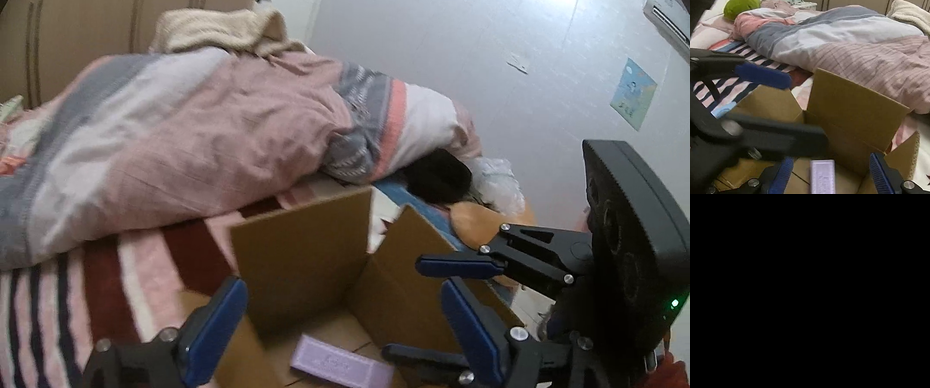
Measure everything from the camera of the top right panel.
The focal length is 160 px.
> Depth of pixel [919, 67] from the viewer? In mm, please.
Depth: 329 millimetres.
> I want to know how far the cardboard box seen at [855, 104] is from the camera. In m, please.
It's roughly 0.182 metres from the lens.
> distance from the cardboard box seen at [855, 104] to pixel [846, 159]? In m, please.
My estimate is 0.111 metres.
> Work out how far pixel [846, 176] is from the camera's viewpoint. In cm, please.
It's 24.8 centimetres away.
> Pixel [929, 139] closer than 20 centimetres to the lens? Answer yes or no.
No.
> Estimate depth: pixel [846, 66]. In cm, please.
It's 41.5 centimetres away.
